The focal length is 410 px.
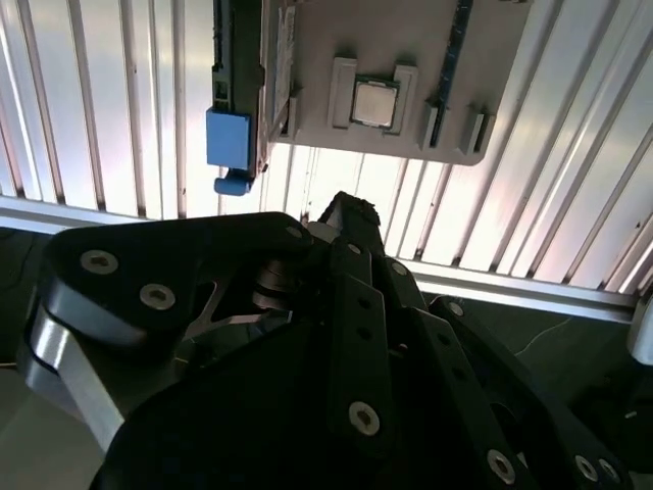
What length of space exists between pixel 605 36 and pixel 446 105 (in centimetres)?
13.4

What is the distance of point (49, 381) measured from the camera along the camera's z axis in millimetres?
83

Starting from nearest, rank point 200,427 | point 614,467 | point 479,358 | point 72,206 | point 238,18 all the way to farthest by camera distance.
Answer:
point 200,427
point 614,467
point 479,358
point 238,18
point 72,206

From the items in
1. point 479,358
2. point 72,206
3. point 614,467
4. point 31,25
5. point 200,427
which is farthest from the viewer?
point 72,206

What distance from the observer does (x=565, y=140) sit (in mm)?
345

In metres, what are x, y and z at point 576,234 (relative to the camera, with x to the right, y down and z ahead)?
(0.246, -0.008, 0.392)

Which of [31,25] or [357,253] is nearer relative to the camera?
[357,253]

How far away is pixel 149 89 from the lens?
0.338 metres

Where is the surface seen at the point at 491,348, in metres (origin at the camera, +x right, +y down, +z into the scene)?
(0.046, 0.030, 0.112)

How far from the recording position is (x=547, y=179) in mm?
364

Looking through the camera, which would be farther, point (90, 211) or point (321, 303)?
point (90, 211)

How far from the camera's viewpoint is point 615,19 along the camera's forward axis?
0.978 ft

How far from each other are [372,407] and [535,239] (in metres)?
0.383

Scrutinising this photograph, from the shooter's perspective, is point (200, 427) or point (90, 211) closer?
point (200, 427)

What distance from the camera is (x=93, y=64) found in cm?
32.9

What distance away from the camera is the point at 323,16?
297 millimetres

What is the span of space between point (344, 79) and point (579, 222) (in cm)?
26.3

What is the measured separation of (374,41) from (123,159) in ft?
0.807

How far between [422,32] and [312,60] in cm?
8.5

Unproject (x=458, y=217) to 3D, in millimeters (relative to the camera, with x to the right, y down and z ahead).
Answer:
(129, -23, 389)

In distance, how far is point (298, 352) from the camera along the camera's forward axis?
0.084m

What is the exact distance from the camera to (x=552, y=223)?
0.387 m

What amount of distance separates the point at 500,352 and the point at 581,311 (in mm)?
403
